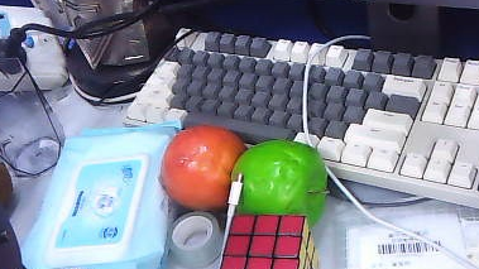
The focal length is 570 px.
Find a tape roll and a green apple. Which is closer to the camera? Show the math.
Tape roll: pixel (196, 238), depth ≈ 49.8 cm
Green apple: pixel (283, 173), depth ≈ 44.1 cm
Compare the depths: 44.1 < 49.8
Closer: green apple
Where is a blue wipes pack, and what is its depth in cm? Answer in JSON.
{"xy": [104, 217], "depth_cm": 48.7}
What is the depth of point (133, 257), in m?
0.454
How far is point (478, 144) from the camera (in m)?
0.467
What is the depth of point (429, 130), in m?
0.487
